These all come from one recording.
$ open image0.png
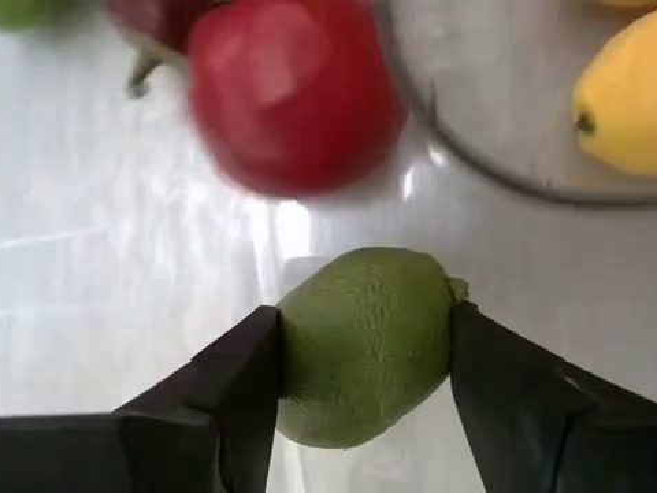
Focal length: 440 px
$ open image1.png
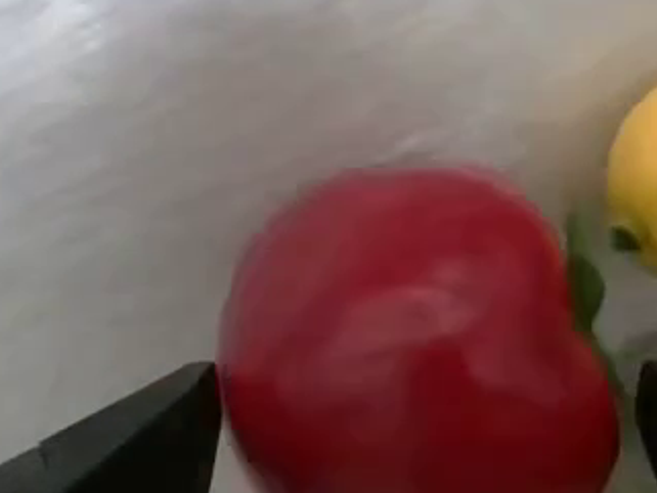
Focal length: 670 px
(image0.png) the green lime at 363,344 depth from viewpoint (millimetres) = 92
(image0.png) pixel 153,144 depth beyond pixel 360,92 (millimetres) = 81
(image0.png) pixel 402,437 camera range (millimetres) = 190
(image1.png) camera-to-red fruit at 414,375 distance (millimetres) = 84
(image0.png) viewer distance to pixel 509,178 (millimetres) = 168
